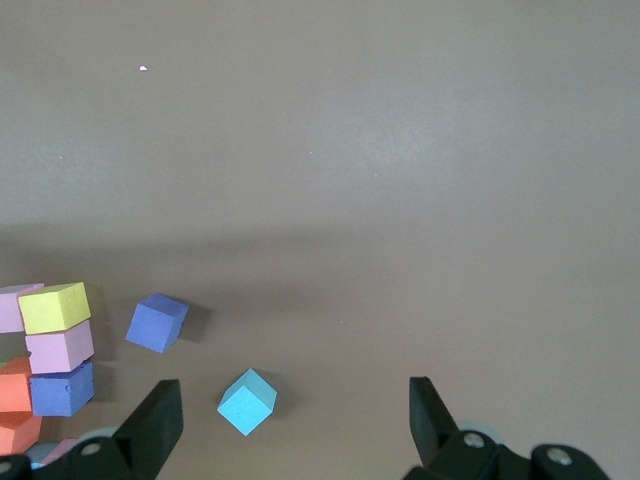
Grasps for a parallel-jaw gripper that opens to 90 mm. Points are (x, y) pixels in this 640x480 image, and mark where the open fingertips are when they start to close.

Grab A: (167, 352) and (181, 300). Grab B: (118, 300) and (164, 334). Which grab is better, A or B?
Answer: A

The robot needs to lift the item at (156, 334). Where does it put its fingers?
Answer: [[133, 307], [189, 324]]

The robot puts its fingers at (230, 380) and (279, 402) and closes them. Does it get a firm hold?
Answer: Yes

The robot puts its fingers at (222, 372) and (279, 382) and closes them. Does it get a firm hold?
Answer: No

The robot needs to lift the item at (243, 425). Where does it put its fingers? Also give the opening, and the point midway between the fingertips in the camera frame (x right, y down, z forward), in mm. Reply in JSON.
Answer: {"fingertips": [[220, 395], [277, 403]], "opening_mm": 90, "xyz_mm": [-115, 249, 607]}

